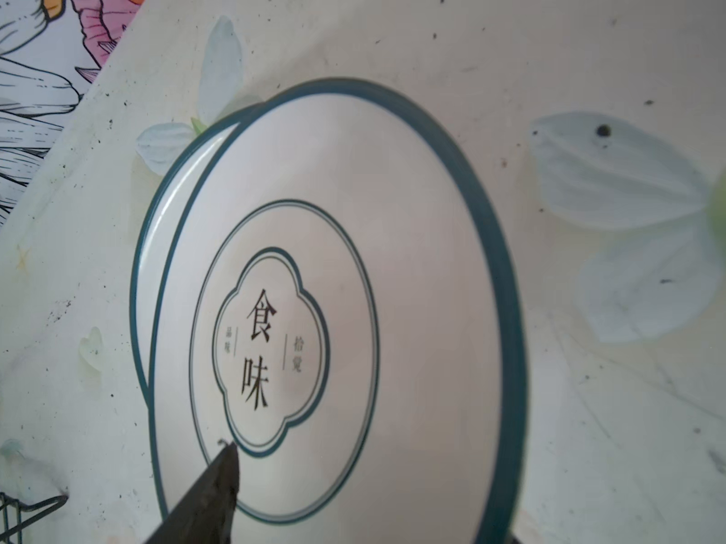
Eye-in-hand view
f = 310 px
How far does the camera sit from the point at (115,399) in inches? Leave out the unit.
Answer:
8.3
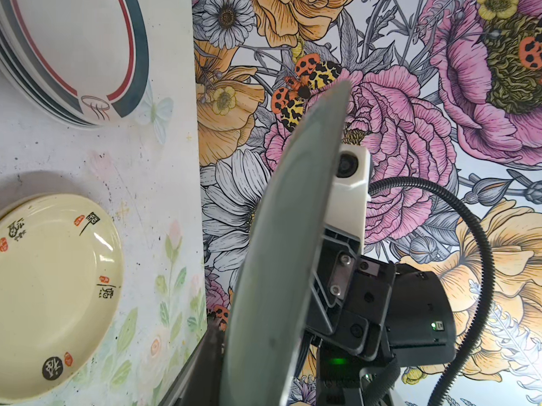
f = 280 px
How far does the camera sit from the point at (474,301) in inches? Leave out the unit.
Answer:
24.2
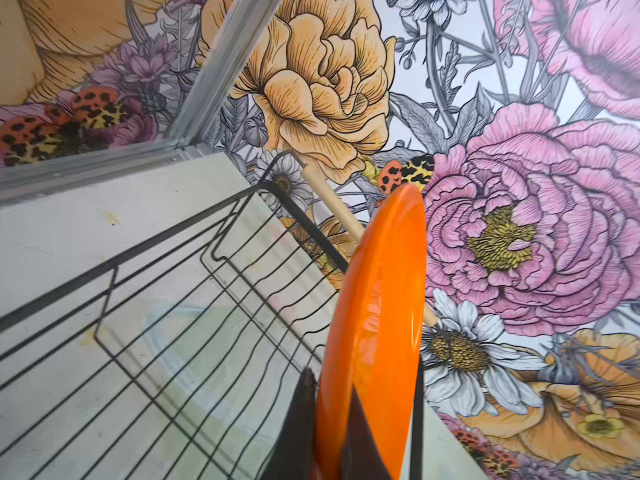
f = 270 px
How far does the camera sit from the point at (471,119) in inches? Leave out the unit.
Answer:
14.3
